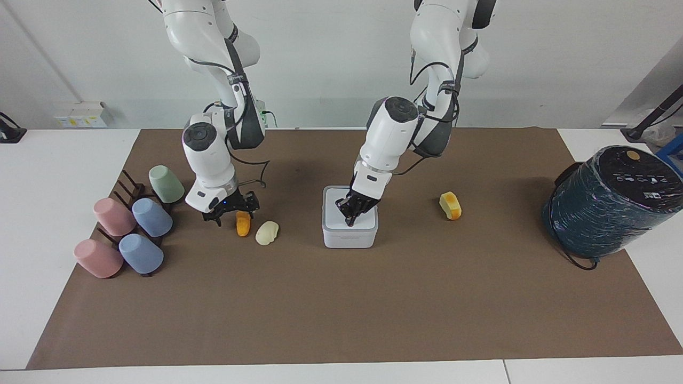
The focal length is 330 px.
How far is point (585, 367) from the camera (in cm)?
79.1
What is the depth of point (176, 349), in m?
0.788
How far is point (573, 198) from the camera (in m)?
0.887
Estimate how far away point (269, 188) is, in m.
1.077
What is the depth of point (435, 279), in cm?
90.4
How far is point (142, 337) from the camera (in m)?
0.802
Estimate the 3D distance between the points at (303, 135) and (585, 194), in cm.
88.8
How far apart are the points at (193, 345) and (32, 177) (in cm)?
82.8
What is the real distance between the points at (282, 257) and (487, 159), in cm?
78.5
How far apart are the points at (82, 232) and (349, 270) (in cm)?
79.3
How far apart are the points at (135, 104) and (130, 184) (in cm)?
109.3
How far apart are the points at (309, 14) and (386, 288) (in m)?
1.280
